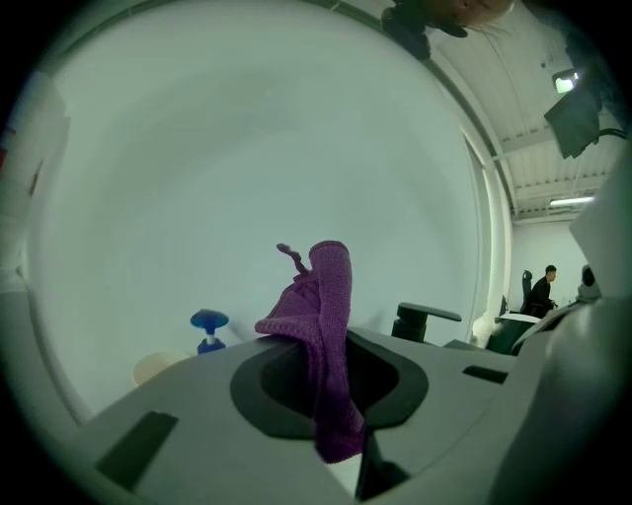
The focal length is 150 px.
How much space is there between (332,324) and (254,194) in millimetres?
182

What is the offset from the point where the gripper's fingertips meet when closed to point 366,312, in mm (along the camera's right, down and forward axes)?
(77, 51, 133)

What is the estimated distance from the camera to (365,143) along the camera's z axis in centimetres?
25.2

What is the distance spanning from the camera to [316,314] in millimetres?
95

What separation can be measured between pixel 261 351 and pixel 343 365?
5.3 cm

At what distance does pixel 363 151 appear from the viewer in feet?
0.817

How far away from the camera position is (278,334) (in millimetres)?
84

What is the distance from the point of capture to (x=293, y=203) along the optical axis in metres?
0.202

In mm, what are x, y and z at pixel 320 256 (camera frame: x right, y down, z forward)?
(2, 3, 103)

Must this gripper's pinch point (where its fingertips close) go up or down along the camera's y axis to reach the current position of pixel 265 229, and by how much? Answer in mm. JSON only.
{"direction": "up", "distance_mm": 84}

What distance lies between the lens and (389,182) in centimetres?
26.9

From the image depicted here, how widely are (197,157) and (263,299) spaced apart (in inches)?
8.65

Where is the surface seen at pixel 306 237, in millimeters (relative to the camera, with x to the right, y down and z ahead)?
(-16, -22, 208)

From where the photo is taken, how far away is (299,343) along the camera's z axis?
7.9 cm

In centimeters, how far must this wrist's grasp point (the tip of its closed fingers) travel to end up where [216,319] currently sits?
11.1

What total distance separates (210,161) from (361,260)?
27.2 cm

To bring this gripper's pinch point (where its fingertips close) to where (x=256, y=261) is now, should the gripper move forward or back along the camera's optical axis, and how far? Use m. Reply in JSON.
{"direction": "forward", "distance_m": 0.073}

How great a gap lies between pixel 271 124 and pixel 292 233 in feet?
0.597

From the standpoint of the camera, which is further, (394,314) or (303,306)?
(394,314)

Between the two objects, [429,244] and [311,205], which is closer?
[311,205]

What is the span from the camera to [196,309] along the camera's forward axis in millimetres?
153

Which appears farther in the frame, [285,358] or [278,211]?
[278,211]

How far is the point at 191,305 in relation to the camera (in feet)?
0.496

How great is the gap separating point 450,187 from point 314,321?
603 millimetres

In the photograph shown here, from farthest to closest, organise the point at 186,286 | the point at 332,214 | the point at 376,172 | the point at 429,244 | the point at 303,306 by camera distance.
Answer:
the point at 429,244, the point at 376,172, the point at 332,214, the point at 186,286, the point at 303,306

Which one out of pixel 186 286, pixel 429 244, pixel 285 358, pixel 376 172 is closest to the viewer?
pixel 285 358

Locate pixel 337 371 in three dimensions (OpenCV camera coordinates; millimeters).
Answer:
(13, 78, 82)
